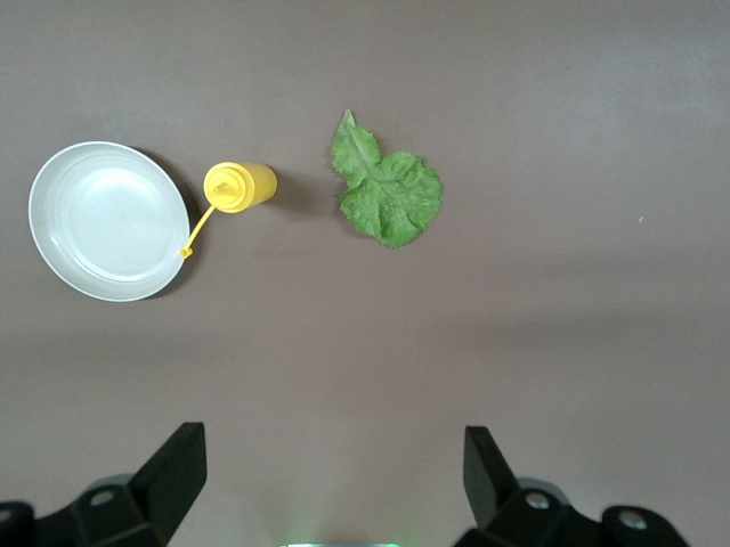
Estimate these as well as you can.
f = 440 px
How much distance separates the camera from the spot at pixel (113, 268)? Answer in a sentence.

The camera is 57.3 centimeters from the spot at pixel (113, 268).

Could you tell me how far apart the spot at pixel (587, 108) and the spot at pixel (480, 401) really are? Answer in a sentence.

It comes to 40.2 centimeters.

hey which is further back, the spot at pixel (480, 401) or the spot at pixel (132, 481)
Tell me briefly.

The spot at pixel (480, 401).

